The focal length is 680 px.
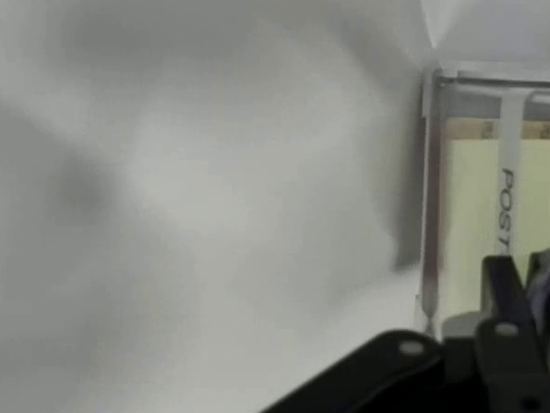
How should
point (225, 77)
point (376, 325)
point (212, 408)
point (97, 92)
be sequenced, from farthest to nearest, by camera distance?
point (376, 325), point (212, 408), point (225, 77), point (97, 92)

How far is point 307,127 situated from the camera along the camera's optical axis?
8.69 inches

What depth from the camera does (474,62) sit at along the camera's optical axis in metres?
0.258

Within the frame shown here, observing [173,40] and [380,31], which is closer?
[173,40]

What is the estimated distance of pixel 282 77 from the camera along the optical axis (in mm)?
204

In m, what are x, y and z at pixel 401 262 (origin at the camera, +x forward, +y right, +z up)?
(0.298, 0.056, -0.025)

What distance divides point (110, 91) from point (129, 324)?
0.231 feet

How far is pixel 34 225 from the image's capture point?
0.568 ft

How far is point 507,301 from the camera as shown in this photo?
5.30 inches

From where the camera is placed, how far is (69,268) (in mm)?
185

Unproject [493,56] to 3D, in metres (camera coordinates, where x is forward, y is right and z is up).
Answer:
(0.279, 0.093, 0.064)

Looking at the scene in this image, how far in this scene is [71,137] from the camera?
0.170 m

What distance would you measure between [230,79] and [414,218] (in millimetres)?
128

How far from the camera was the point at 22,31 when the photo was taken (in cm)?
15.2

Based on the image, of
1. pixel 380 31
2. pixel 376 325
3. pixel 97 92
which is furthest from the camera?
pixel 376 325

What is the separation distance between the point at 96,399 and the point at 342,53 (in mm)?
128

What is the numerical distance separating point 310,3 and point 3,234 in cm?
10.1

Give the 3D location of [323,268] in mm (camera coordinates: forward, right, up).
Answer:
(259, 19, -24)

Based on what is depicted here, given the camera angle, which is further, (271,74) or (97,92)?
(271,74)

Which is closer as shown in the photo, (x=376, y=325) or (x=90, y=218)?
(x=90, y=218)

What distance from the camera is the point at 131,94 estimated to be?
17.5 cm

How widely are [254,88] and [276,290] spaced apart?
0.258ft

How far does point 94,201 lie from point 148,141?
0.020m
